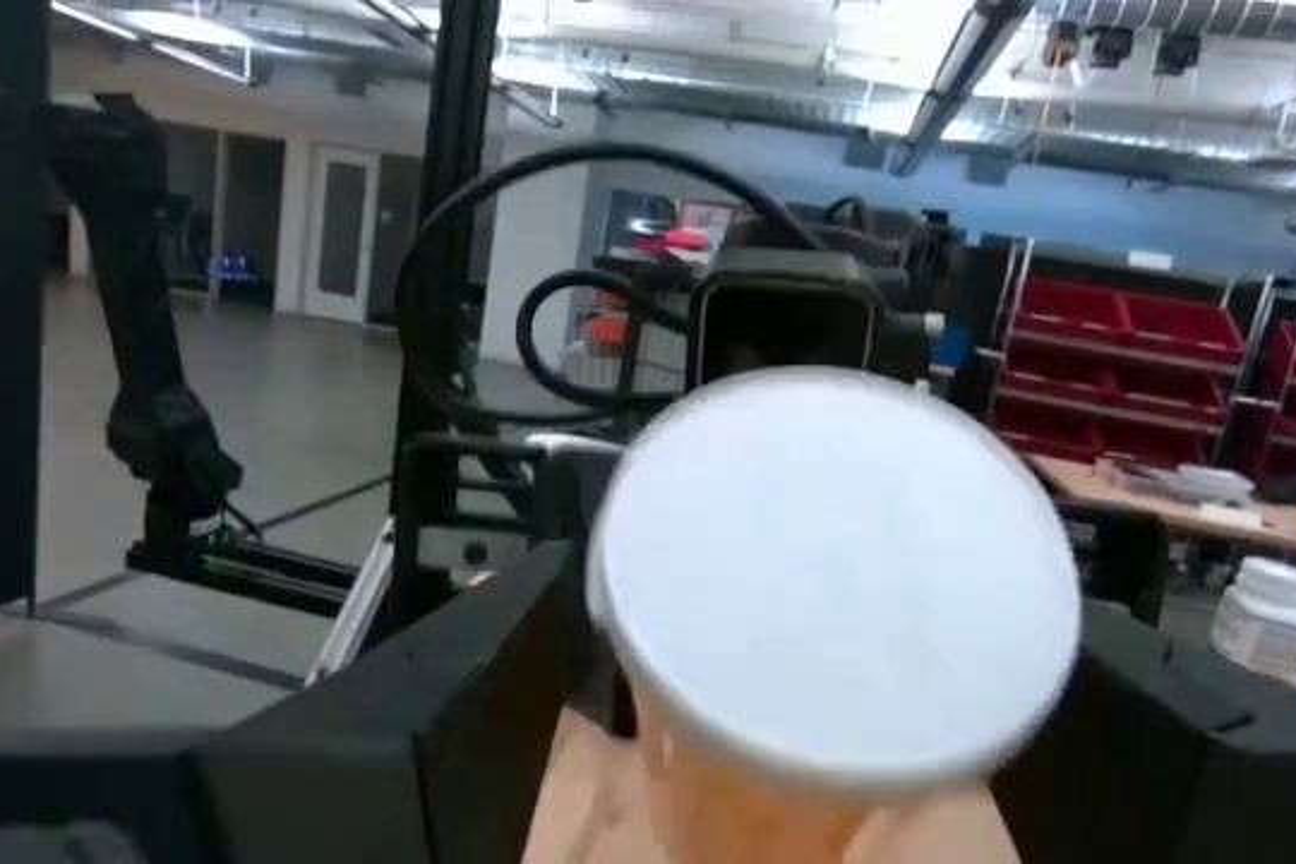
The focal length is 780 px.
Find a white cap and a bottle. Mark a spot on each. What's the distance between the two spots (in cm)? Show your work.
White cap: at (831, 560), depth ≈ 7.1 cm
Bottle: at (1263, 622), depth ≈ 46.5 cm
Offset across the image ≈ 35.9 cm
Depth offset = 46.5 − 7.1 = 39.4 cm
Distance = √(offset across the image² + depth offset²) = √(35.9² + 39.4²) = 53.3 cm
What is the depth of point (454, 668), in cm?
6.8
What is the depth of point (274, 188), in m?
5.082
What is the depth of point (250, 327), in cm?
522.8
